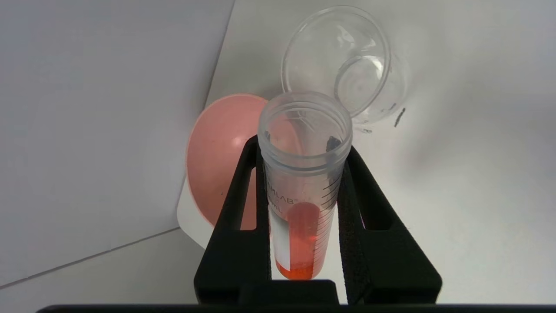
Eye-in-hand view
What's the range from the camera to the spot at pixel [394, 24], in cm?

approx. 27.2 cm

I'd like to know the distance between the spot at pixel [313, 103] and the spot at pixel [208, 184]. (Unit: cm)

approx. 24.5 cm

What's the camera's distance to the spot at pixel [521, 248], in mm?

approx. 231 mm

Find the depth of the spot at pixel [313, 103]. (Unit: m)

approx. 0.117 m

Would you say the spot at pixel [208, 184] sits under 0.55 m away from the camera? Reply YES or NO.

YES

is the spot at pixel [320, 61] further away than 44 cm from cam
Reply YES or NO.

NO

